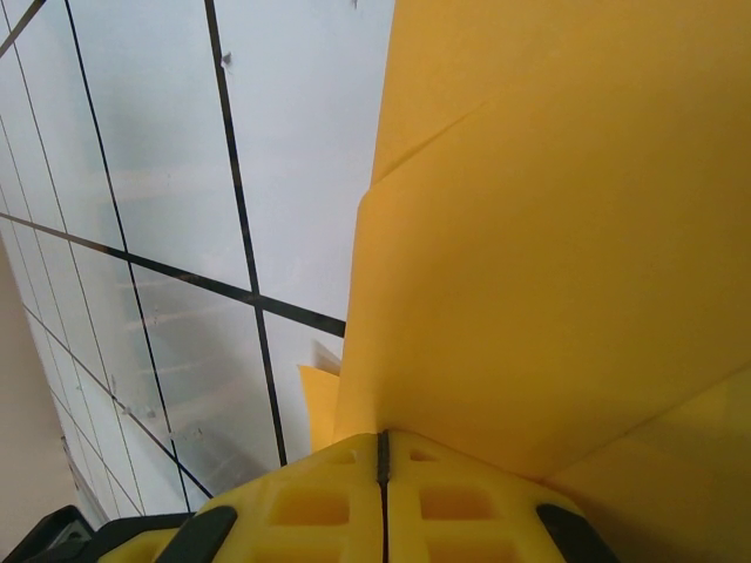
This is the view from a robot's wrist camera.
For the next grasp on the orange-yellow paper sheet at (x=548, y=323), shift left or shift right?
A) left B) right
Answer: B
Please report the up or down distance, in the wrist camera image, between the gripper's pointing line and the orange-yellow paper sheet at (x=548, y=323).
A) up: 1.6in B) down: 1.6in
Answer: A
